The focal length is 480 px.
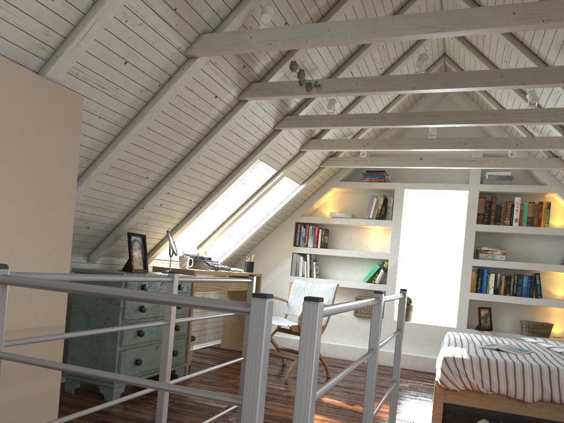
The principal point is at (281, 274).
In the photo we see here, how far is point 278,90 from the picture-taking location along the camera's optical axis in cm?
283

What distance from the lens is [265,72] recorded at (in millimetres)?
2899

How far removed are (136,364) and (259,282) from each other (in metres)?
2.01

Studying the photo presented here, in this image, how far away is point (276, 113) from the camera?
11.0ft

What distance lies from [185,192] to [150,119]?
962 mm

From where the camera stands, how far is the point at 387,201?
4.97 metres

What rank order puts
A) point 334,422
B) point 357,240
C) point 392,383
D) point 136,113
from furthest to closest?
point 357,240, point 334,422, point 136,113, point 392,383

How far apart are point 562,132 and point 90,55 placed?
3120mm

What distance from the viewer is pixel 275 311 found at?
209 inches

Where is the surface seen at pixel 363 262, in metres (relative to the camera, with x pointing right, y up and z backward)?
(0.87, 0.12, -5.19)

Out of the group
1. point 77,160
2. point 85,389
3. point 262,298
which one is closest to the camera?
point 262,298

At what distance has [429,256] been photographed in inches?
201

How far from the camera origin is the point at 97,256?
3363 mm

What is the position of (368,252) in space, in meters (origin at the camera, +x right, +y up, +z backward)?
(0.89, 0.23, -4.97)

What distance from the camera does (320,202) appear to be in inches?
208

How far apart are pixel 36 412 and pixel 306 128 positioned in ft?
8.01

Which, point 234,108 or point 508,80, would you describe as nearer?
point 508,80

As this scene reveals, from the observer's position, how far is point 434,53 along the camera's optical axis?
4.16m

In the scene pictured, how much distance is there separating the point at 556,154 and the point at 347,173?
6.28 ft

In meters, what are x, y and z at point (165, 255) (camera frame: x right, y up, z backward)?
(-1.03, 0.17, -4.28)

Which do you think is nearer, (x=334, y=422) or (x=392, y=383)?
(x=392, y=383)

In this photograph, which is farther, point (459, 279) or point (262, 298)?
point (459, 279)

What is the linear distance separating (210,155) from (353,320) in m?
2.49
